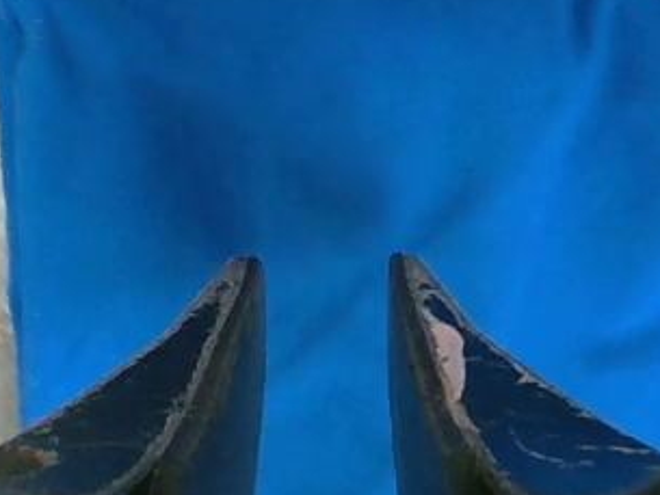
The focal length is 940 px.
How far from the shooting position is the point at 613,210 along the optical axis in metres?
0.173

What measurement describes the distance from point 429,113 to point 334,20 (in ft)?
0.072

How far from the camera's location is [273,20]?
0.487ft

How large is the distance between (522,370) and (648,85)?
0.271 ft

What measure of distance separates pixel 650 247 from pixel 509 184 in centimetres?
3.5

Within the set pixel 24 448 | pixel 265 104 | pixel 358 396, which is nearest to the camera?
pixel 24 448

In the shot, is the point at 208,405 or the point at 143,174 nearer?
the point at 208,405

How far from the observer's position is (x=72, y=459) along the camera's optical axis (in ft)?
0.246

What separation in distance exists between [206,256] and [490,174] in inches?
2.03

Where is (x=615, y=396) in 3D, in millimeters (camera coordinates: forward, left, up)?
(198, -60, -31)

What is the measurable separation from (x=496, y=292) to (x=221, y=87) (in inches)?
2.54

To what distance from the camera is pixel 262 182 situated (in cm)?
15.9

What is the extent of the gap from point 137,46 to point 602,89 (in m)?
0.079

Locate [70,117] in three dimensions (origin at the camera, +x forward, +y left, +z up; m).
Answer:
(0.157, 0.044, 0.022)

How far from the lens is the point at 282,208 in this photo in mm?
161

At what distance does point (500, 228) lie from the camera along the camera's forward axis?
0.549ft

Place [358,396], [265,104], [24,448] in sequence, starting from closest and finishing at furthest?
1. [24,448]
2. [265,104]
3. [358,396]

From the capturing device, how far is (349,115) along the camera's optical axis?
0.503 feet

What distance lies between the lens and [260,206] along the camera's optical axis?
16.1 centimetres

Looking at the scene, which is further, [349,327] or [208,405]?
[349,327]

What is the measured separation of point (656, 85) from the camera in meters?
0.161

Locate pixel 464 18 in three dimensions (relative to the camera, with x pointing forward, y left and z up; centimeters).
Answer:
(14.9, -2.2, 3.7)

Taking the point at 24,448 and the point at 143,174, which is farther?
the point at 143,174
